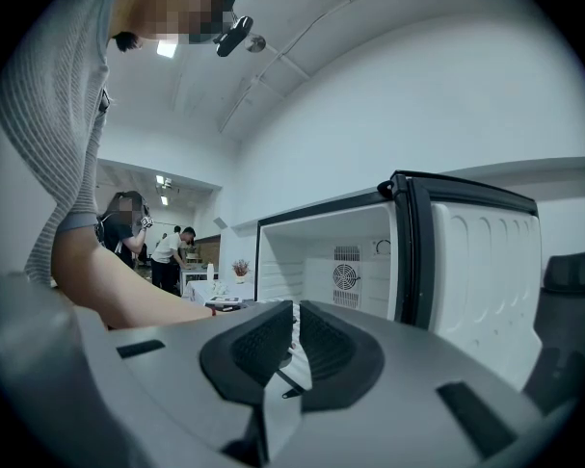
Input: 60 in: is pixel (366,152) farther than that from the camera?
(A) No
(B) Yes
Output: (A)
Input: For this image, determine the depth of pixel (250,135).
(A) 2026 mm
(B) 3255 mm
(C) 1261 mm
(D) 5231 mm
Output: (A)
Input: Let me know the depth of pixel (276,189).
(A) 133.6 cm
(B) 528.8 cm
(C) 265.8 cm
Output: (A)
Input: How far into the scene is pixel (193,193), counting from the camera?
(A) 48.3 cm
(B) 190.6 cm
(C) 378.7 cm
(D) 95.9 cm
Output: (C)
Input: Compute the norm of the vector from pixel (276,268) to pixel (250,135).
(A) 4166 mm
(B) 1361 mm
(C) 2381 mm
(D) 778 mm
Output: (C)
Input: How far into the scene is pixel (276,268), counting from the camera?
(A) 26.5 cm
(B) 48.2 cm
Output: (B)
